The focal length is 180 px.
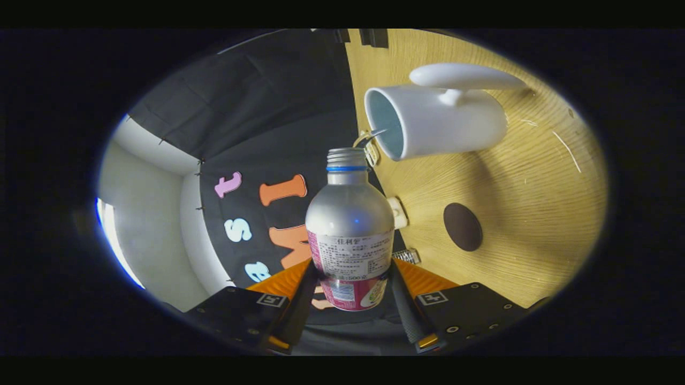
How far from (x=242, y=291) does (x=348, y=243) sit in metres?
0.072

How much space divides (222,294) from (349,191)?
0.106m

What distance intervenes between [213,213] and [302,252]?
58.3 centimetres

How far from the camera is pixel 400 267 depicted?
0.118m

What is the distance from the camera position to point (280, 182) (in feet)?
2.482

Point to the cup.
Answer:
[433,125]

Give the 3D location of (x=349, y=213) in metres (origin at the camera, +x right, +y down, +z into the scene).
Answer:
(0.002, 0.009, 0.099)

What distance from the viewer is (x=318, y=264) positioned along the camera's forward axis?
0.385 feet

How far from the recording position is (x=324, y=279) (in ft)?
0.392

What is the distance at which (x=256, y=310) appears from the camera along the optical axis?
0.058 meters

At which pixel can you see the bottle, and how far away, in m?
[349, 230], 0.098 m

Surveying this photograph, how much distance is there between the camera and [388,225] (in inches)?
4.24

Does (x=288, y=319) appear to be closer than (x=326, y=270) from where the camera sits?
Yes

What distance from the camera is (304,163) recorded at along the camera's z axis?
75.1 cm

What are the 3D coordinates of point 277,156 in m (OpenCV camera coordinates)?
(-0.317, -0.229, 0.744)

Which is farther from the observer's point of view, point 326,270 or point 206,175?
point 206,175

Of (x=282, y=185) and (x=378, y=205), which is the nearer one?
(x=378, y=205)

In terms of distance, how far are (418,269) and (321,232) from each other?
76 millimetres

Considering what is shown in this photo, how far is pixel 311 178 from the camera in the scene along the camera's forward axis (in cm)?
75.2

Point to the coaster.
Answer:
(462, 226)
